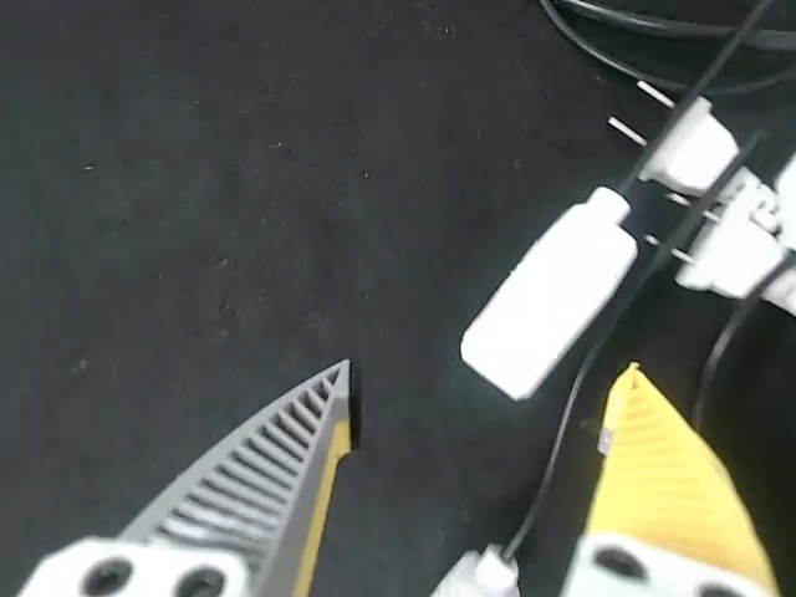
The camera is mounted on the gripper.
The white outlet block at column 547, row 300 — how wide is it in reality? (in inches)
0.8 inches
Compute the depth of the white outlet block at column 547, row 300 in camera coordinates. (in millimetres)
132 millimetres
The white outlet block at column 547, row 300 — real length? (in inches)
2.1 inches
